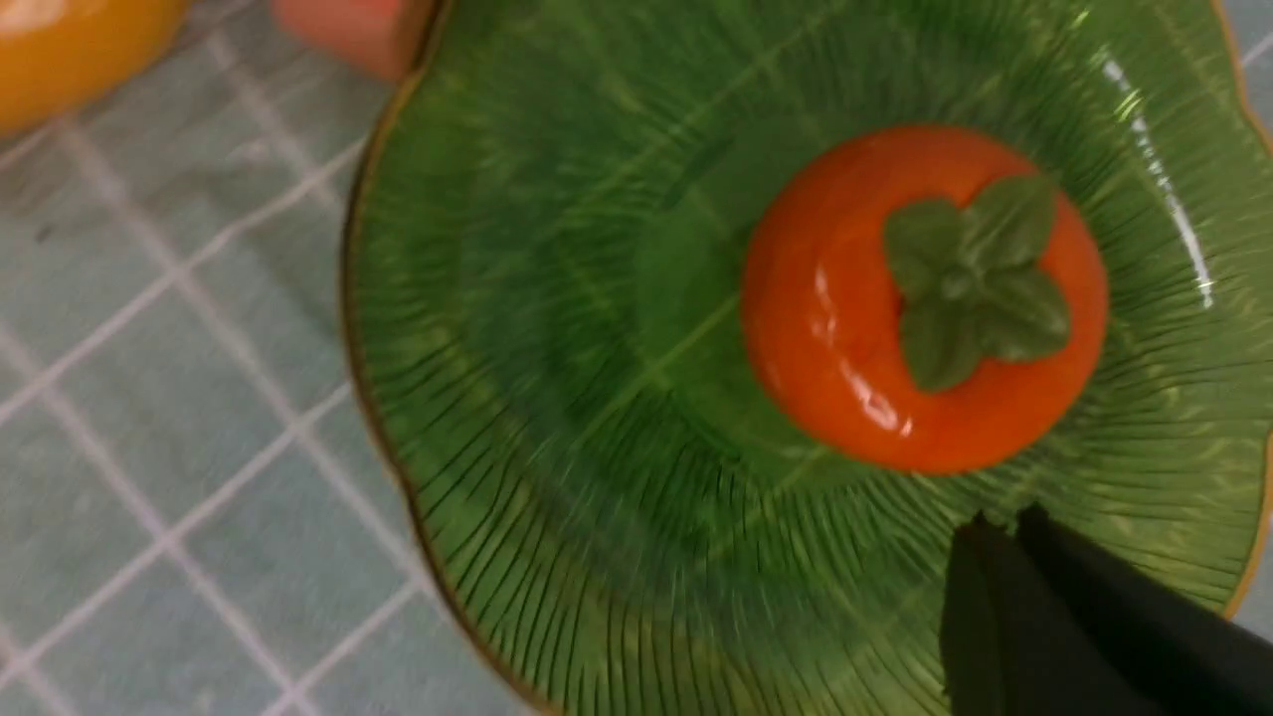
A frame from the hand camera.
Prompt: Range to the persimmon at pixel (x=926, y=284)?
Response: The persimmon at pixel (x=926, y=284) sits about 20.7 cm away.

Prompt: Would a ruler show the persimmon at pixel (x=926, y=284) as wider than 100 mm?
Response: No.

